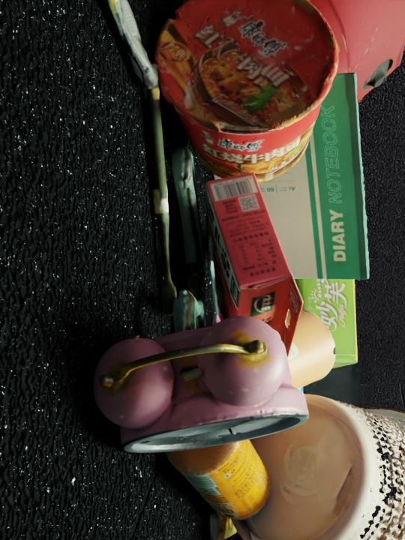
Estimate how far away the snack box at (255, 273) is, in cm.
57.7
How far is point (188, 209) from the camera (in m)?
0.534
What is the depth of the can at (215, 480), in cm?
55.8
